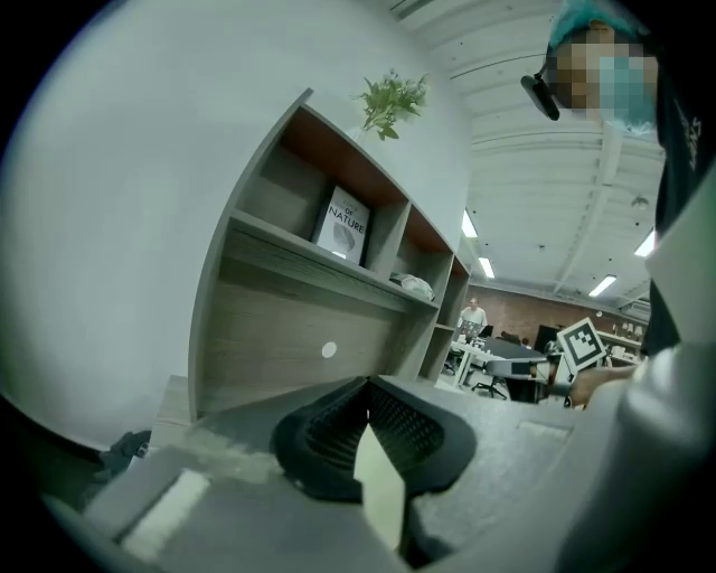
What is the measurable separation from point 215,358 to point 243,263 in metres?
0.213

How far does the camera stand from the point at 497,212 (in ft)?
6.724

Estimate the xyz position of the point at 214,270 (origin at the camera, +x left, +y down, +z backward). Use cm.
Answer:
(21.4, -3.1, -19.5)

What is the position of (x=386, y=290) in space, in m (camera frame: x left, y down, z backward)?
(-0.073, -0.003, -0.514)

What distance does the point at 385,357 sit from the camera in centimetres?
63.9

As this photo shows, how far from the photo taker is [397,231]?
37.8 cm

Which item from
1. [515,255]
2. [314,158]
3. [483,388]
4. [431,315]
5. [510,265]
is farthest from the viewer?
[510,265]

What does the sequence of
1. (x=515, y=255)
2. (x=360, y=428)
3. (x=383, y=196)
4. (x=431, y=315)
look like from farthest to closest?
1. (x=515, y=255)
2. (x=431, y=315)
3. (x=383, y=196)
4. (x=360, y=428)

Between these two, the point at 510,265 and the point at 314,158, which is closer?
the point at 314,158

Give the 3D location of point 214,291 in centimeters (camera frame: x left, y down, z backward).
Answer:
(28.5, 0.0, -26.1)

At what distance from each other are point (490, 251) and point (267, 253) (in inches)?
168.61

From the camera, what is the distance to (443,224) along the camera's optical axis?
77.1cm

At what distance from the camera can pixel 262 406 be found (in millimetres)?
64

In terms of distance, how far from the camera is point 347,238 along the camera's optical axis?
40.0 cm

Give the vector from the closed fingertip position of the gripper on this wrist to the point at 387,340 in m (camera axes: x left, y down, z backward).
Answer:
(-0.087, 0.136, -0.518)

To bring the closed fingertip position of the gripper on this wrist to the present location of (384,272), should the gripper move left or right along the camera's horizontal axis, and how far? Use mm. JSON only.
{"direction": "right", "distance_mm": 41}

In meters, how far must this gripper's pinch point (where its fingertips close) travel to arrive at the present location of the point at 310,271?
0.311

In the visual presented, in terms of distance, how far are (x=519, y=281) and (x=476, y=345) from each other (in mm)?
3174

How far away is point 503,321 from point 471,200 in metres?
3.878

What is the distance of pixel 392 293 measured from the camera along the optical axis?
563mm

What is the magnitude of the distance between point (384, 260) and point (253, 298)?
0.301 meters

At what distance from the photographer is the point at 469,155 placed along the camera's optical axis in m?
0.937

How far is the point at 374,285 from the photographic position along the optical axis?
0.502 m

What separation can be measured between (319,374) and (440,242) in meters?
0.571

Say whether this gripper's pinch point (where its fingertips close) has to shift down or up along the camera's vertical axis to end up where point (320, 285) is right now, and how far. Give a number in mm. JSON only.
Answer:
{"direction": "up", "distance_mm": 67}

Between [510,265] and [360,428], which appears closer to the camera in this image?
[360,428]
